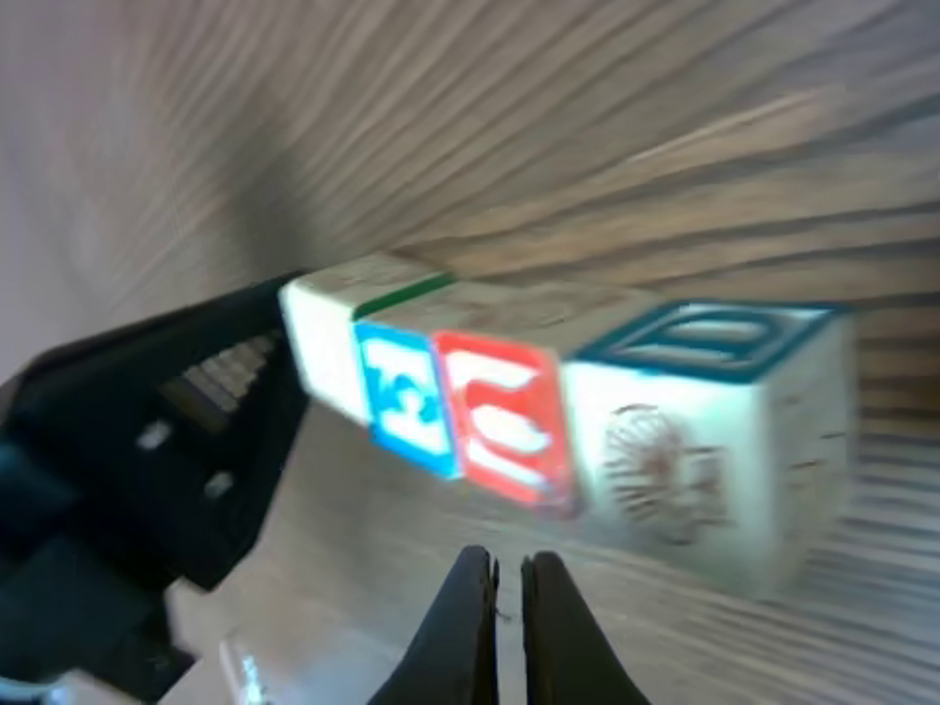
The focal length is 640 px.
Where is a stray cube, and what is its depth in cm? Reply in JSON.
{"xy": [329, 296], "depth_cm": 14.1}
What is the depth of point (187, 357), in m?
0.162
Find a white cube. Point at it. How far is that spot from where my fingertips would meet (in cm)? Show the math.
Where the fingertips would meet: pixel (525, 582), depth ≈ 9.5 cm
White cube: pixel (713, 388), depth ≈ 7.5 cm
Forward = object depth - fingertip depth = 7.5 - 9.5 = -2.0 cm
Right of the fingertips ≈ 2.2 cm
Down from the fingertips ≈ -3.0 cm
Straight-line distance = sqrt(forward^2 + right^2 + down^2) = sqrt((-2.0)^2 + 2.2^2 + (-3.0)^2) = 4.2 cm
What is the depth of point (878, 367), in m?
0.089
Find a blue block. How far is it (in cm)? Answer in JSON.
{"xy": [396, 351], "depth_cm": 12.3}
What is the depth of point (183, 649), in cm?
14.7
